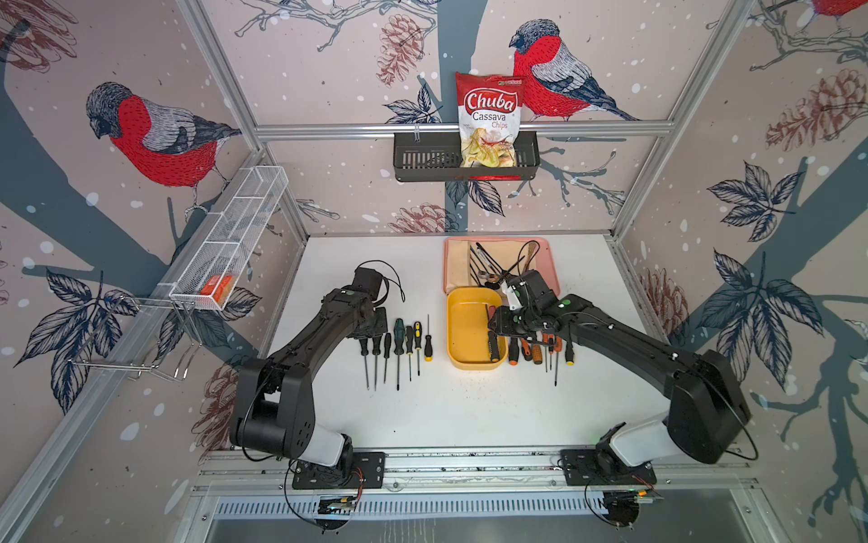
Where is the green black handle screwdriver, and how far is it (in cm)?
(398, 351), 91.7 cm
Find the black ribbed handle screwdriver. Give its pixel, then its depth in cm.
(386, 354), 92.1 cm
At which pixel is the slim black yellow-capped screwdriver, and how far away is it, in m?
(429, 358), 0.907 m
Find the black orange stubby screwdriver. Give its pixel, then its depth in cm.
(514, 352), 90.9 cm
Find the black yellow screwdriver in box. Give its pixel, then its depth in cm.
(409, 350), 93.0 cm
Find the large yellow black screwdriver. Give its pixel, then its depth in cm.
(418, 344), 94.3 cm
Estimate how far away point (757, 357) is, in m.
0.73
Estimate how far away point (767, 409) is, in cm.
70.5
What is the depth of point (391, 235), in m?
1.27
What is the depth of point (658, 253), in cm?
109.3
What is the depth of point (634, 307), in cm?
103.2
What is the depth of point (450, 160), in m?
1.08
